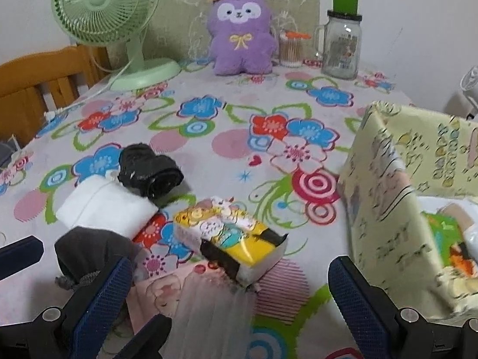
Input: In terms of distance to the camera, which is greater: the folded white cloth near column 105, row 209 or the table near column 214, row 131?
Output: The table
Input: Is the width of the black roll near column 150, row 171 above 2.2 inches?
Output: No
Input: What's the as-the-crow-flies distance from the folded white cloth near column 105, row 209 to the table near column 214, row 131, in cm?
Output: About 18.3 centimeters
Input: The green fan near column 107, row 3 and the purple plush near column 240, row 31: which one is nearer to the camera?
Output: The green fan
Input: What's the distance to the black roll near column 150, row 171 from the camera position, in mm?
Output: About 220 millimeters
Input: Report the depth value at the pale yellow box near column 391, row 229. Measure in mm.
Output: About 120 millimeters
